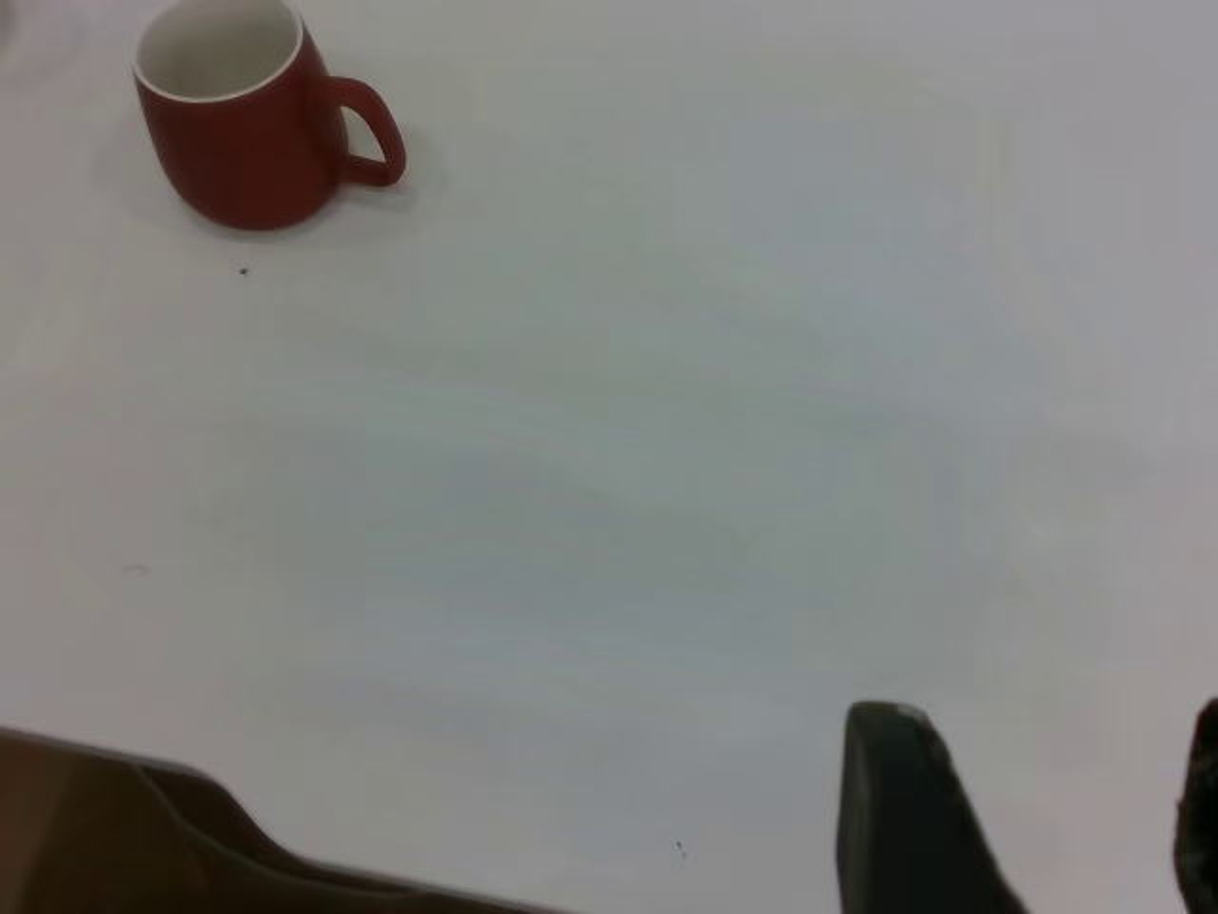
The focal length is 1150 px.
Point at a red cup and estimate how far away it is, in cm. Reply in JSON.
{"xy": [238, 143], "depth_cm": 54.3}
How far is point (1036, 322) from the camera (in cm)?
55.6
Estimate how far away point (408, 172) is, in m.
0.614
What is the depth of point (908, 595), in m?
0.491
